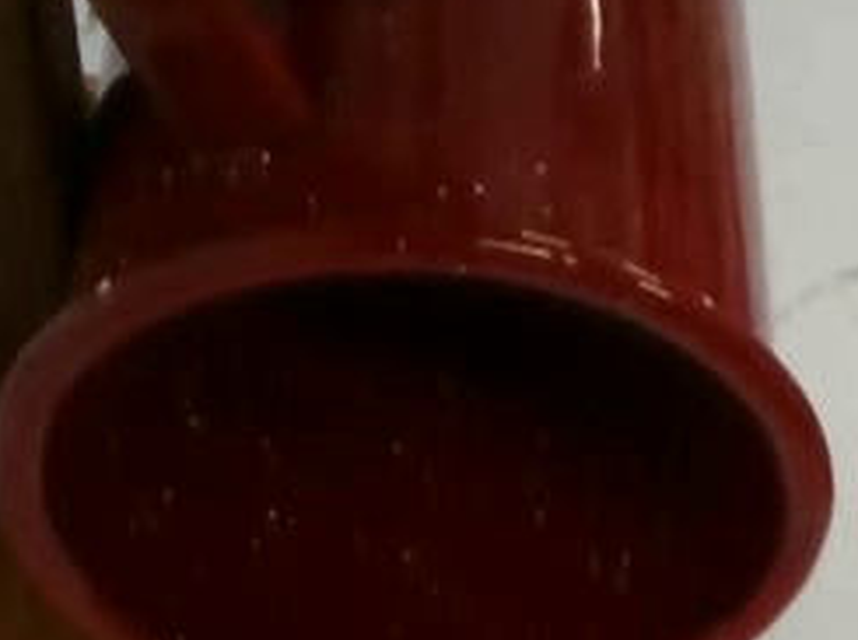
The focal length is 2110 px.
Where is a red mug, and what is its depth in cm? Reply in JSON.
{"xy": [404, 428], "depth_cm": 31.6}
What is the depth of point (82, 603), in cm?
26.8
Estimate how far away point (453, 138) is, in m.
0.231
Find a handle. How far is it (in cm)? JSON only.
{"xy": [211, 61], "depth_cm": 22.5}
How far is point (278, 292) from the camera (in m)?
0.321
